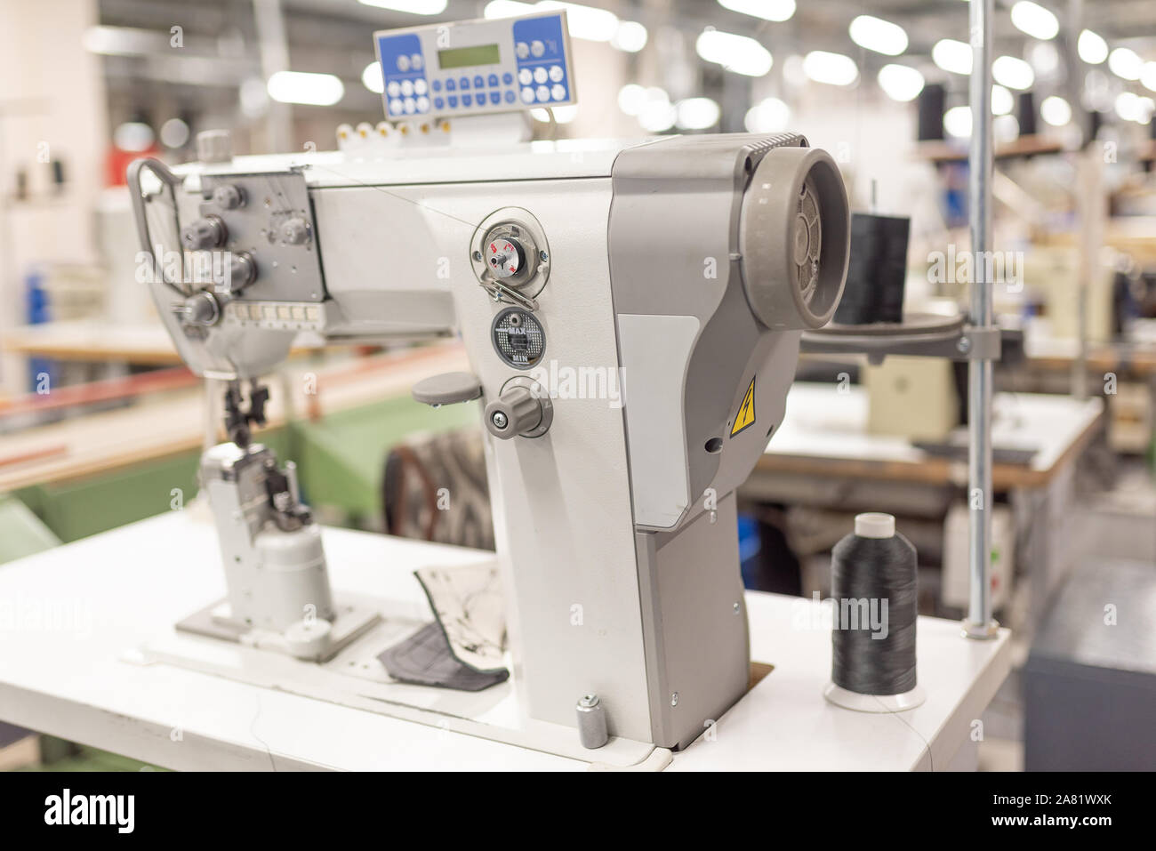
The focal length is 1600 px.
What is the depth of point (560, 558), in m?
1.339
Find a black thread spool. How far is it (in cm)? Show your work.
Position in the image: (870, 622)
Endpoints: (874, 513), (874, 710)
Size in pixels = 710 - 513 = 197 px
Real size ≈ 16.7 cm
Distance = focal length × real size / size in pixels = 1600 × 16.7 / 197 = 135.6 cm
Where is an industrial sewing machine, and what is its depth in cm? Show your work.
Position in the image: (523, 312)
Endpoints: (378, 35), (719, 711)
Size in pixels = √((719 - 378)² + (711 - 35)²) = 757 px
Real size ≈ 63.0 cm
Distance = focal length × real size / size in pixels = 1600 × 63.0 / 757 = 133.2 cm
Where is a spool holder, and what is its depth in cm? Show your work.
Position in the image: (912, 339)
Endpoints: (801, 339), (1021, 339)
Size in pixels = 1021 - 801 = 220 px
Real size ≈ 19.8 cm
Distance = focal length × real size / size in pixels = 1600 × 19.8 / 220 = 144.0 cm
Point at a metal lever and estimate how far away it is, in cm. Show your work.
Position in the image: (140, 207)
Endpoints: (145, 157), (162, 282)
Size in pixels = √((162 - 145)² + (282 - 157)²) = 126 px
Real size ≈ 11.7 cm
Distance = focal length × real size / size in pixels = 1600 × 11.7 / 126 = 148.6 cm
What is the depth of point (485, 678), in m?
1.449
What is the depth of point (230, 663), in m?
1.520
